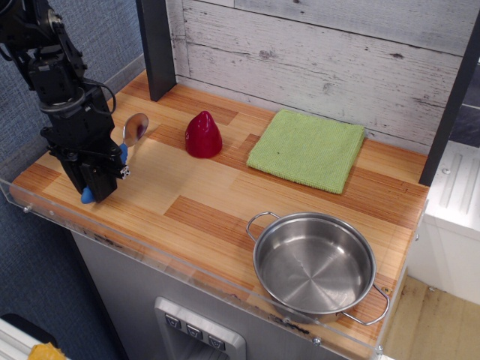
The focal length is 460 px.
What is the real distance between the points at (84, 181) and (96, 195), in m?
0.027
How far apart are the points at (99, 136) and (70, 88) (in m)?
0.057
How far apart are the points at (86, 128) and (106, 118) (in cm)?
2.5
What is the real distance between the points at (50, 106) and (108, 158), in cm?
7.2
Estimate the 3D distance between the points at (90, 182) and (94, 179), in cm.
0.9
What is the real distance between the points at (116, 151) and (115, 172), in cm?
2.2
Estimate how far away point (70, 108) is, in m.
0.391
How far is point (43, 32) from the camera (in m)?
0.332
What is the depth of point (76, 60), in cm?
39.2
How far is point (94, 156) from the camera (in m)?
0.425
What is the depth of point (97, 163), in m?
0.426
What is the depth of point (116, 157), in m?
0.411
